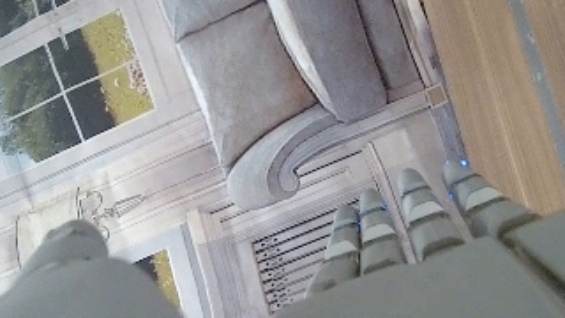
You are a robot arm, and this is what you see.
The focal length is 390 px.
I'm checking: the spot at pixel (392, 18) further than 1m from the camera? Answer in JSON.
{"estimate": false}
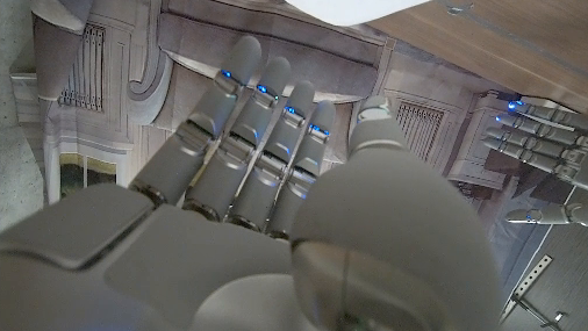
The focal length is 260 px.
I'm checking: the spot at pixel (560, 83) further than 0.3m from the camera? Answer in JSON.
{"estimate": true}
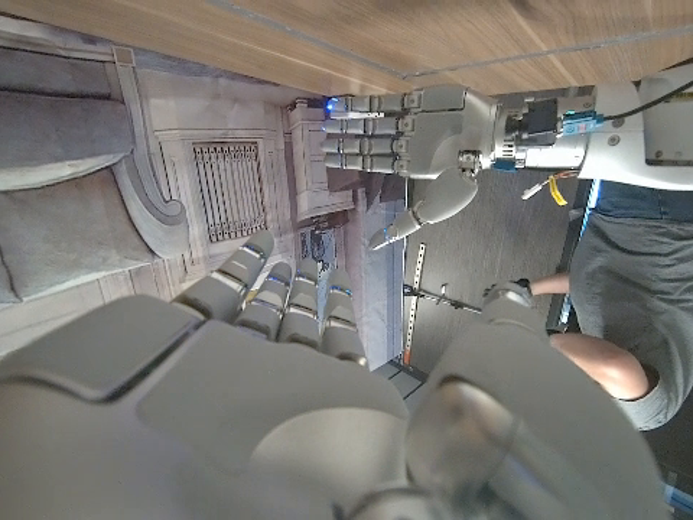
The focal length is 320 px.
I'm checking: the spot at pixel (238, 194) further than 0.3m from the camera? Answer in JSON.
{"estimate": true}
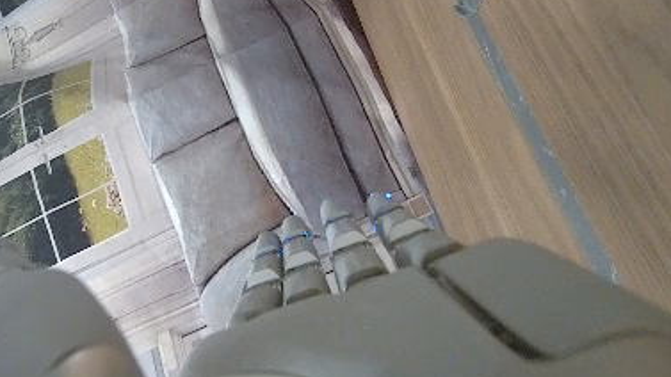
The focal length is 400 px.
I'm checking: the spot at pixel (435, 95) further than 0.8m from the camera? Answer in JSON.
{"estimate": false}
